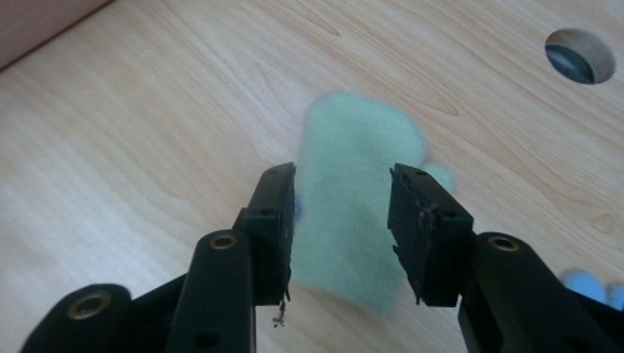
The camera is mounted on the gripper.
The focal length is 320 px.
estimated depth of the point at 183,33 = 22.1 cm
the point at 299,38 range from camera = 22.4 cm
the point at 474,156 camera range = 19.9 cm
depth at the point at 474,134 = 20.4 cm
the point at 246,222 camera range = 7.4 cm
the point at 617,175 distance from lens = 19.8 cm
